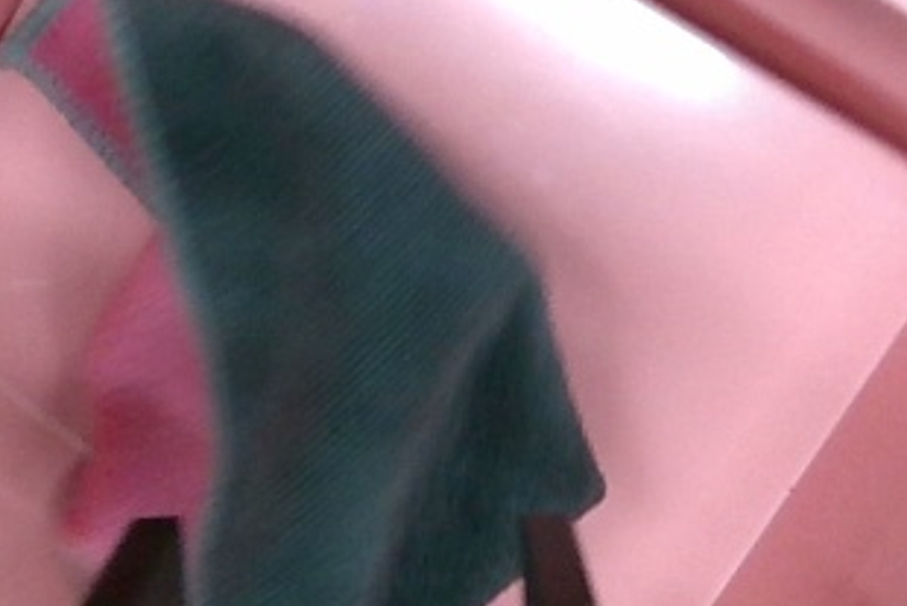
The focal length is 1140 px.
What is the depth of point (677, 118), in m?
0.266
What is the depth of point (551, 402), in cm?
26.2
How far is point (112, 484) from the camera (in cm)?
26.5
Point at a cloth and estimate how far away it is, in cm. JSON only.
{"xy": [393, 414], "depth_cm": 22.8}
